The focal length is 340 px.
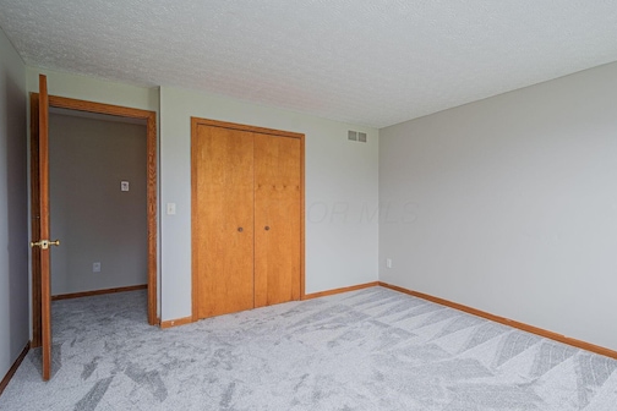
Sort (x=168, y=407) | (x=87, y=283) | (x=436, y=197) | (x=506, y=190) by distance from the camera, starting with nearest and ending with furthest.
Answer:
(x=168, y=407), (x=506, y=190), (x=436, y=197), (x=87, y=283)

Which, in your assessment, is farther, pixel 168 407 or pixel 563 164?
pixel 563 164

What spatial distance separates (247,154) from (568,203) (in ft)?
10.5

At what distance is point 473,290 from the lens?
11.7ft

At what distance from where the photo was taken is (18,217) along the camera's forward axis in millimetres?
2836

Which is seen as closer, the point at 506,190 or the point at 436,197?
the point at 506,190

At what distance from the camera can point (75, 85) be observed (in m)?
3.24

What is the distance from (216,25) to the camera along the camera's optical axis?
220cm

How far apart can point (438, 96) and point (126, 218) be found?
438 centimetres

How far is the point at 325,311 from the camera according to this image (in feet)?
12.5

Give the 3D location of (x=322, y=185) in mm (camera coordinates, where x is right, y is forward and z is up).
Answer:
(204, 4441, 262)

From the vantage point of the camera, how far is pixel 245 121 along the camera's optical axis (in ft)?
12.7

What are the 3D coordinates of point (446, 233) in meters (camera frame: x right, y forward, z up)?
(1.65, 3.89, -0.33)

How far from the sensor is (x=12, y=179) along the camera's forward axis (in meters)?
2.71

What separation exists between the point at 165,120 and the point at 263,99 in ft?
3.24

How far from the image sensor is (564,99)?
2.77 meters

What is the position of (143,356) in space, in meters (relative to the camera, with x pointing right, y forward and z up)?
(-1.28, 2.80, -1.20)

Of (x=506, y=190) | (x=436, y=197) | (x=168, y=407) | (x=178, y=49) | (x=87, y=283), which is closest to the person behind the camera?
(x=168, y=407)

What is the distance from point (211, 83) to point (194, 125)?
50 centimetres

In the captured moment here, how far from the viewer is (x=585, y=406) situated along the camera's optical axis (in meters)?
1.88

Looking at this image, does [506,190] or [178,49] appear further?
[506,190]

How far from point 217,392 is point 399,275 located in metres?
2.98

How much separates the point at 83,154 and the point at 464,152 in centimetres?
475
